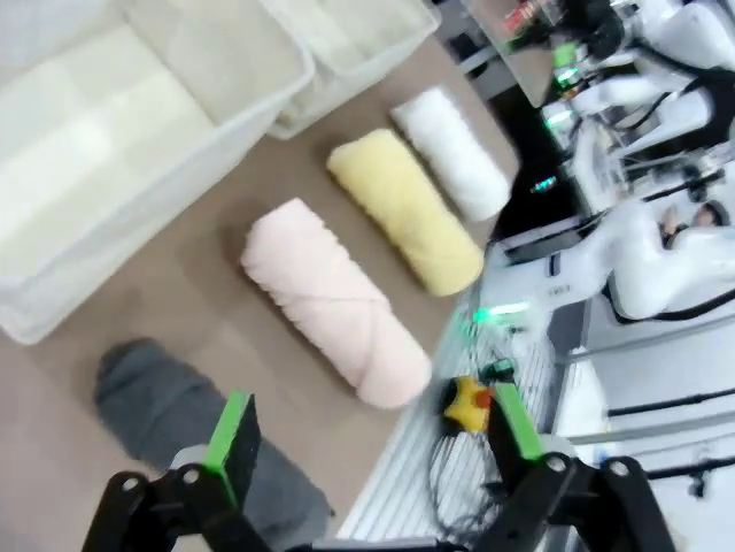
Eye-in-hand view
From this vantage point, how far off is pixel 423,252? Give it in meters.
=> It's roughly 0.475 meters from the lens.
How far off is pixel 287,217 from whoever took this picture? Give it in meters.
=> Around 0.333 meters.
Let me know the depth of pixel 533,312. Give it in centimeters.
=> Roughly 84.2 centimeters.
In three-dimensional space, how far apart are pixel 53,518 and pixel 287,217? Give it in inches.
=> I get 11.8 inches.
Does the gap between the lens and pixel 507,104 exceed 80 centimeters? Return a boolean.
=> true
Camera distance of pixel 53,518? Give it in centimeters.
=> Somewhere near 19.9 centimeters.
